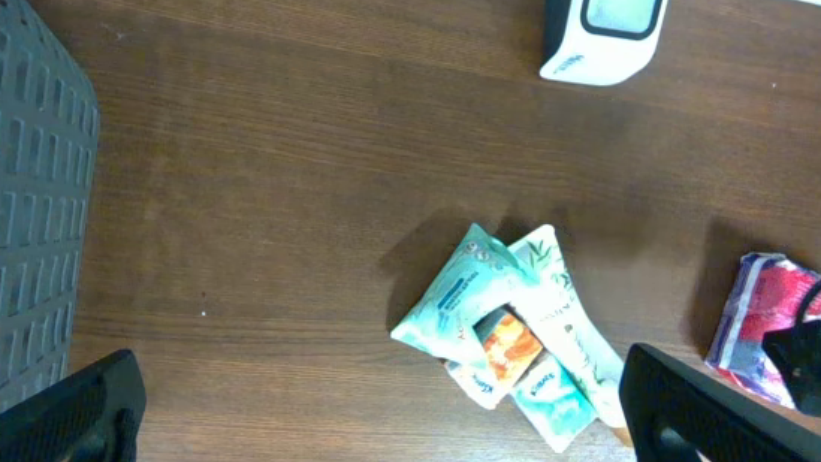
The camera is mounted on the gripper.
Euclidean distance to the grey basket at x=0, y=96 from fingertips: 23.1 cm
